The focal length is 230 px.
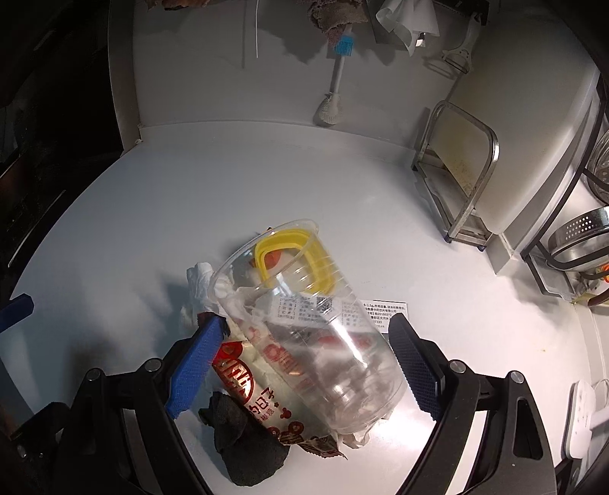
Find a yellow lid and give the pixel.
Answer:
(289, 263)

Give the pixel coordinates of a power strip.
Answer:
[582, 415]

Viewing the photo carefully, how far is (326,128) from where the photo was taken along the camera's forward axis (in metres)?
0.406

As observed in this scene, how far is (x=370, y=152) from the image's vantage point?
423mm

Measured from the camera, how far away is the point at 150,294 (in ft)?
0.633

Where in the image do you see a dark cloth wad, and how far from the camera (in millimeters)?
[247, 446], 102 millimeters

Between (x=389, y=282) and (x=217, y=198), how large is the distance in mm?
241

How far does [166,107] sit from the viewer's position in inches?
14.85

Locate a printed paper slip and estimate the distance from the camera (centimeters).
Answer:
(385, 310), 15.3 centimeters

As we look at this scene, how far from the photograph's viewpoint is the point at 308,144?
0.428 meters

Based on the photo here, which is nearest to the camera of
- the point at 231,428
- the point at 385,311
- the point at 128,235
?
the point at 231,428

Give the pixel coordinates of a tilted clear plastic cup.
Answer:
(316, 335)

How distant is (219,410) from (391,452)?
135 mm

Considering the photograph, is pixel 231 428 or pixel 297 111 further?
pixel 297 111

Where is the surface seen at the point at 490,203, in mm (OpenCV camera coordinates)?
(214, -66, 204)

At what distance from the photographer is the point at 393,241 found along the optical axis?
10.80 inches

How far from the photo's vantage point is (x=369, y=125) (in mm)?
391

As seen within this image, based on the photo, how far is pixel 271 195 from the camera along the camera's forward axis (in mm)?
308

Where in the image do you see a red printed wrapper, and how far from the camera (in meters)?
(244, 381), 0.104 meters

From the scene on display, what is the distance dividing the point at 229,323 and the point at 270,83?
1.429 feet

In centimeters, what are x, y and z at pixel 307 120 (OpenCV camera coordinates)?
(0.3, -27.4, 40.3)

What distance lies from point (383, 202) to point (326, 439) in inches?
12.18

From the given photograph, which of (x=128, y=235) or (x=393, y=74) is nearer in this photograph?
(x=128, y=235)
